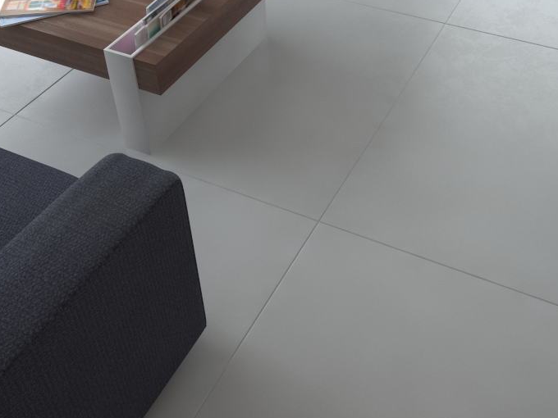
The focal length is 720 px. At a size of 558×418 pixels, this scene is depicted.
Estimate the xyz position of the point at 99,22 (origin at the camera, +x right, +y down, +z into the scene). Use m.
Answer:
(-0.51, -0.53, 2.01)

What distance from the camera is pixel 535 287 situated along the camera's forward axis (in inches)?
68.6

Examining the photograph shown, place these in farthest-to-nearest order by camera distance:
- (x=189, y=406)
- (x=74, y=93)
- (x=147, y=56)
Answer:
1. (x=74, y=93)
2. (x=147, y=56)
3. (x=189, y=406)

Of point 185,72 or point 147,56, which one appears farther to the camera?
point 185,72

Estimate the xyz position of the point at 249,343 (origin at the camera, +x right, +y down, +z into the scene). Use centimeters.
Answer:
(-7, 30, 168)

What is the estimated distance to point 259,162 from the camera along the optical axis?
209 cm

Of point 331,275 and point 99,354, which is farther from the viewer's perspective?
point 331,275

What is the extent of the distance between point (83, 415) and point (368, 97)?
1.35 m

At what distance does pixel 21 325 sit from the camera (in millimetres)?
1117

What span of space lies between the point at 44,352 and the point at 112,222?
23cm

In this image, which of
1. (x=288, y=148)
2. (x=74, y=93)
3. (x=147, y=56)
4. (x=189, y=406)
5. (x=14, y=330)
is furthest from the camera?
(x=74, y=93)

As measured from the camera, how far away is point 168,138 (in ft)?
7.14

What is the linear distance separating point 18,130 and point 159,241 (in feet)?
3.61

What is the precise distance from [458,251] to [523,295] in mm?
190

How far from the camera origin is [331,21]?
8.53 feet

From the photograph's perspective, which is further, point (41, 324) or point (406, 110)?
point (406, 110)

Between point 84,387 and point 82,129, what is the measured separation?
1.12 metres

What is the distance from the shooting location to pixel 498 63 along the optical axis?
2.38m

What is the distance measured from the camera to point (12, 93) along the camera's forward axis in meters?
2.37

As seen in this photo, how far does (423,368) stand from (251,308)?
0.41 metres

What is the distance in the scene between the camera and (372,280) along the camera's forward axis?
178cm

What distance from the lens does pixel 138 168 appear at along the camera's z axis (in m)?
1.35

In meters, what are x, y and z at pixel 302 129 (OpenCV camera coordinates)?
(0.07, -0.24, 2.18)
